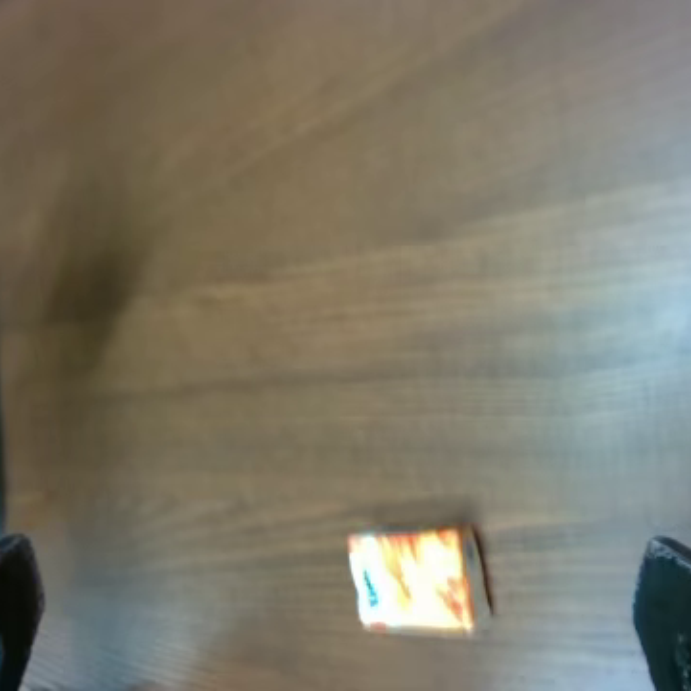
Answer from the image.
Prompt: How wide is the box, so I know how far to open the claw?
Response: 7.9cm

